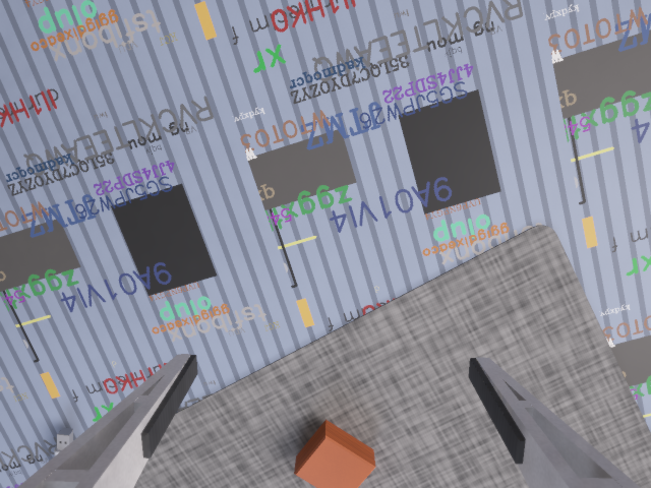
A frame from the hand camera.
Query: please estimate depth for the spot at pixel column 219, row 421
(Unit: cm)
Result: That's 31.4cm.
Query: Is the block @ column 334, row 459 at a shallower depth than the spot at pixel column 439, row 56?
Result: nope
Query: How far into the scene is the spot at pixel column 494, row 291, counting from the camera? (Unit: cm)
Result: I'd estimate 28.8cm.
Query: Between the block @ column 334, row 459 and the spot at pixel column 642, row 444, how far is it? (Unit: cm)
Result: Around 20.3cm.
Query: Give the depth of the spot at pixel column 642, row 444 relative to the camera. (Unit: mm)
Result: Roughly 311mm.
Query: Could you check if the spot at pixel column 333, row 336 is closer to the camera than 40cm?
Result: yep
